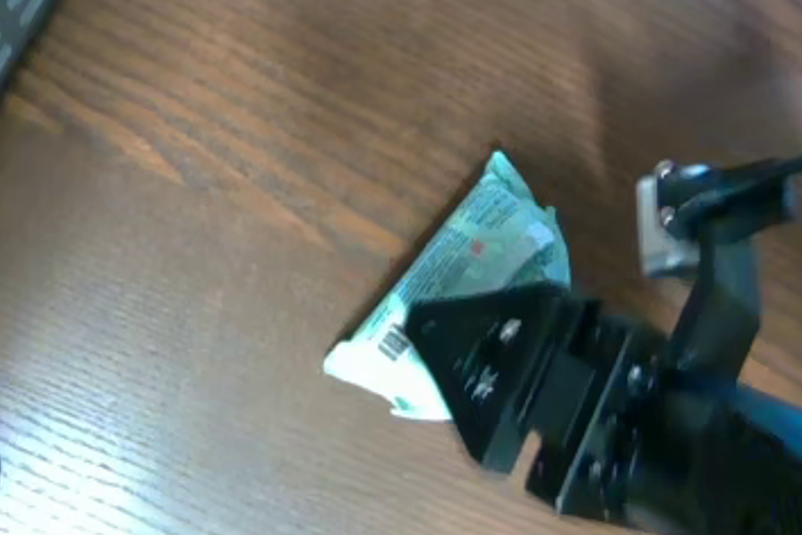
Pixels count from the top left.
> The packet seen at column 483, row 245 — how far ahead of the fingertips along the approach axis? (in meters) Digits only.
0.205
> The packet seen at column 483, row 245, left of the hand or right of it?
right
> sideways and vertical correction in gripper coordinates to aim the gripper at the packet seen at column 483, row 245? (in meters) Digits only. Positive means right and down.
(0.063, 0.095)
